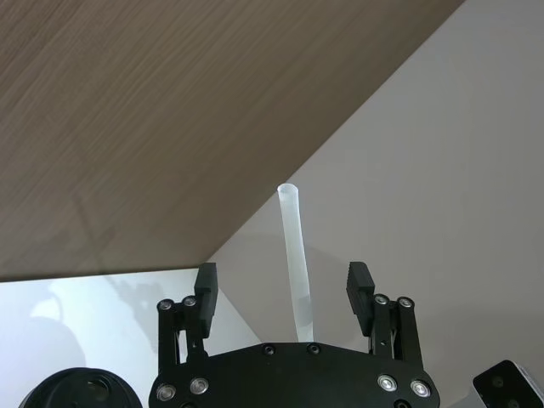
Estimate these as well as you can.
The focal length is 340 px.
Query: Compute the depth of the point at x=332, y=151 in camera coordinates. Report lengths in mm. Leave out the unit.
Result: 703
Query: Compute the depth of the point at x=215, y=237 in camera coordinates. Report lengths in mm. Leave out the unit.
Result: 710
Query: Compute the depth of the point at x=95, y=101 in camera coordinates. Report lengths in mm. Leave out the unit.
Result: 288
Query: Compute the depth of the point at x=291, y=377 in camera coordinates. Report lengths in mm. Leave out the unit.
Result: 123
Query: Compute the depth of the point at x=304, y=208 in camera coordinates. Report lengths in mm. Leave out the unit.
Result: 716
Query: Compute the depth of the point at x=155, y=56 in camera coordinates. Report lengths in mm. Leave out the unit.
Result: 294
